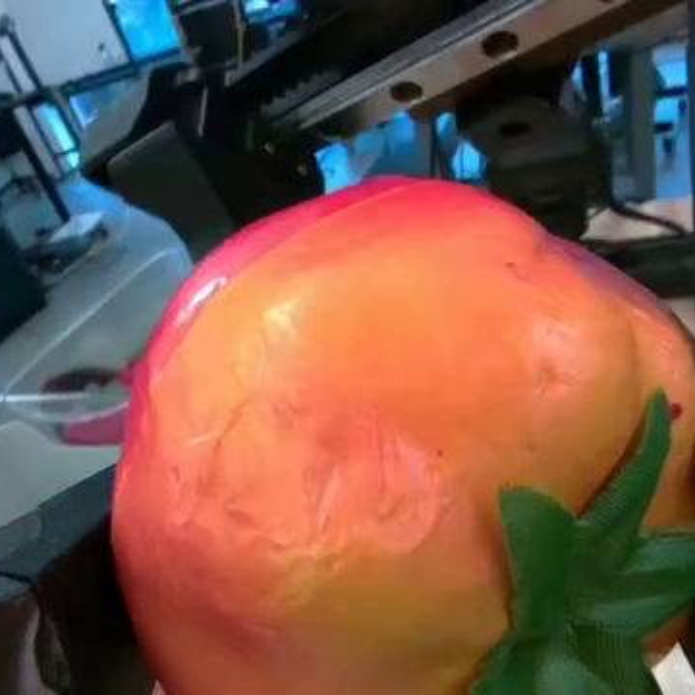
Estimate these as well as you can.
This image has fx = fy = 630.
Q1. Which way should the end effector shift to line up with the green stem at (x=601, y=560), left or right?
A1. right

